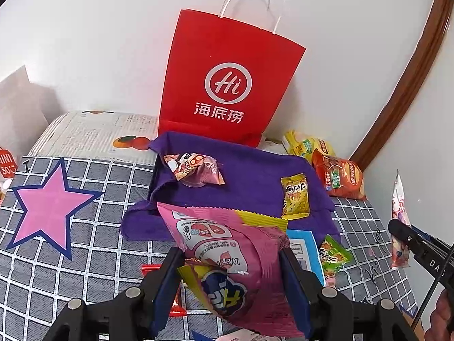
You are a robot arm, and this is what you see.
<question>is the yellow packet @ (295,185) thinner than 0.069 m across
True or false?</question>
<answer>True</answer>
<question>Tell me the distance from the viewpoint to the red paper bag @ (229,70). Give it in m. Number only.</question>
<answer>0.308</answer>
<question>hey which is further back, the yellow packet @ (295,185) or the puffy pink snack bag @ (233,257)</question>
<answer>yellow packet</answer>
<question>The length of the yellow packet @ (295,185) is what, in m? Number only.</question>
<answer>0.081</answer>
